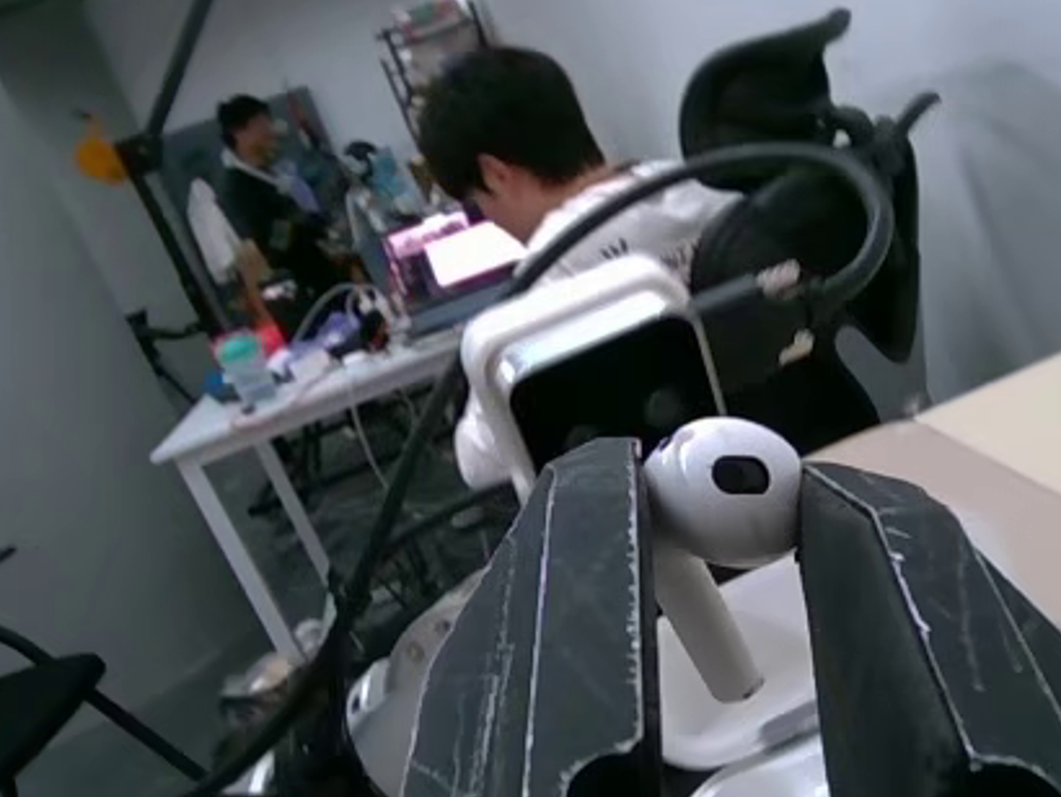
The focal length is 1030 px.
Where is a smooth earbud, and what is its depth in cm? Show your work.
Location: (725, 474)
Opposite edges: (716, 563), (727, 421)
Size in the image = sqrt((727 - 716)^2 + (563 - 421)^2) = 142 px
Physical size ≈ 1.4 cm
Depth = focal length * physical size / size in the image = 1030 * 1.4 / 142 = 10.2 cm
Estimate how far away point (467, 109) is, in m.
1.240
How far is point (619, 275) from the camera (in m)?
0.207
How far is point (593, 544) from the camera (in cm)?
7.6
